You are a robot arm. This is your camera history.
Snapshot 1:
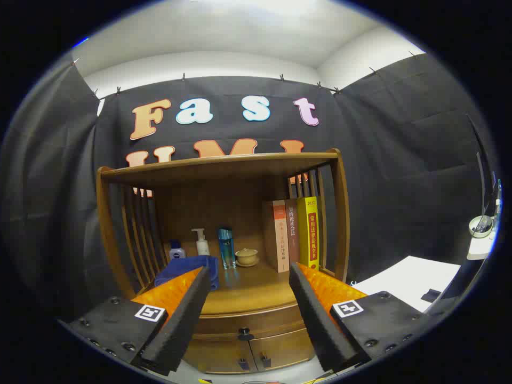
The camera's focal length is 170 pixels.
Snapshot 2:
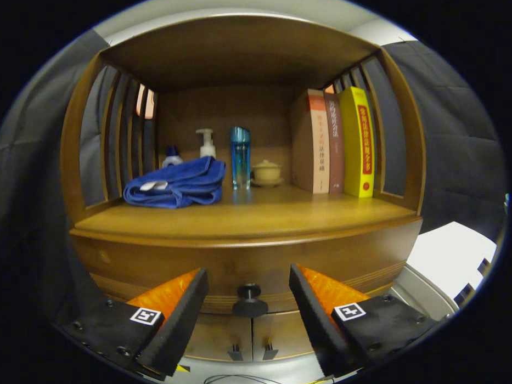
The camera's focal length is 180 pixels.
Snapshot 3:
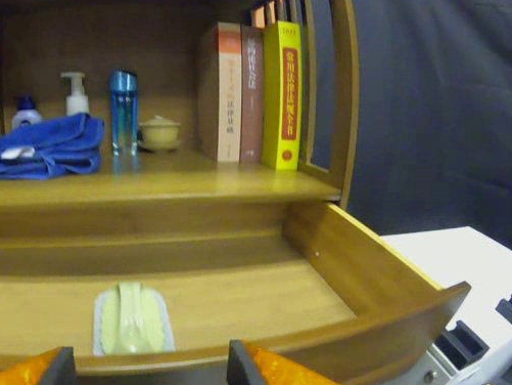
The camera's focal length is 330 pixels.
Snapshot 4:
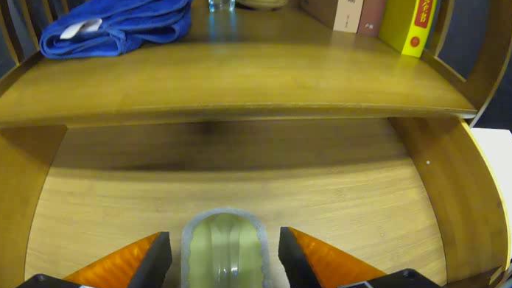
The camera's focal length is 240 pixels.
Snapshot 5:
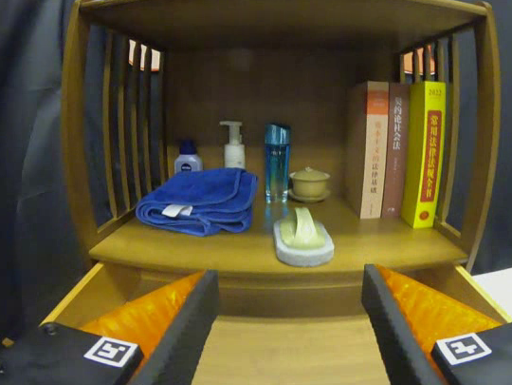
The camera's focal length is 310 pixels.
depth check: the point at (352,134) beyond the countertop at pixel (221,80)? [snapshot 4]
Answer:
yep
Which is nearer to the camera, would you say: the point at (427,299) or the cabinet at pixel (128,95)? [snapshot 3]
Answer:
point at (427,299)
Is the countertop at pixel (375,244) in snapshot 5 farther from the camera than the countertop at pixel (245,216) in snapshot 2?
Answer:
yep
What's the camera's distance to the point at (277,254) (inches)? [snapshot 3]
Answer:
20.5
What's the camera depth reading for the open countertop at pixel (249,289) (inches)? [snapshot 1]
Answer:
16.9
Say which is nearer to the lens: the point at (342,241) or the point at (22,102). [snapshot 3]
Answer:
point at (342,241)
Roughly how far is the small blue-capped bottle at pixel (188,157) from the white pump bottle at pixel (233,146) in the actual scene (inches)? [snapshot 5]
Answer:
4.3
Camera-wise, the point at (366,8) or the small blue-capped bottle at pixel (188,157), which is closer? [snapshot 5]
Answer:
point at (366,8)
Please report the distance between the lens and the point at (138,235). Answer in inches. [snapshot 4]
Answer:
8.3
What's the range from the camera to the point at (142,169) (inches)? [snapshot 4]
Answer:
10.4
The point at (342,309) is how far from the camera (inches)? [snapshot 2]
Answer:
2.5
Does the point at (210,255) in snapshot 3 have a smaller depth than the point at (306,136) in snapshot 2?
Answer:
nope
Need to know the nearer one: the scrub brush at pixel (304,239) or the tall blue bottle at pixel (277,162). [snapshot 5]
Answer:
scrub brush
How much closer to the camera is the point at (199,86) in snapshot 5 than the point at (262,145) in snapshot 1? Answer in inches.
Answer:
11.3
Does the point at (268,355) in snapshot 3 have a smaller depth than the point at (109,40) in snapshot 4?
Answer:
yep
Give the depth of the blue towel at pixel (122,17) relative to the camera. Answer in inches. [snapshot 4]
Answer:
7.4
